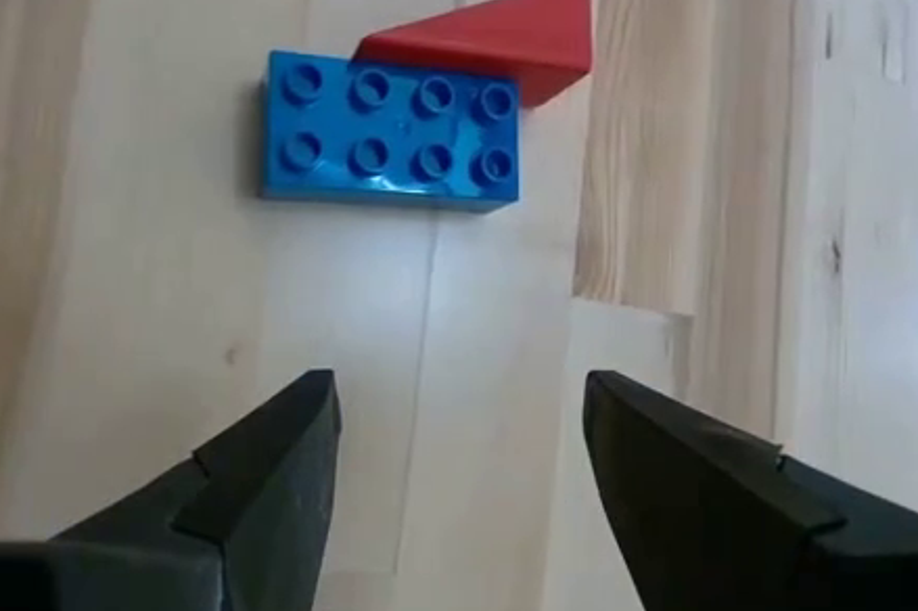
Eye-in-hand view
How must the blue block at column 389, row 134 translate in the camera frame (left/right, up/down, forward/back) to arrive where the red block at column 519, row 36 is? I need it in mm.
Right: 32 mm / up: 26 mm / forward: 4 mm

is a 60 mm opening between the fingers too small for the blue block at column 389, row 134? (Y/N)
N

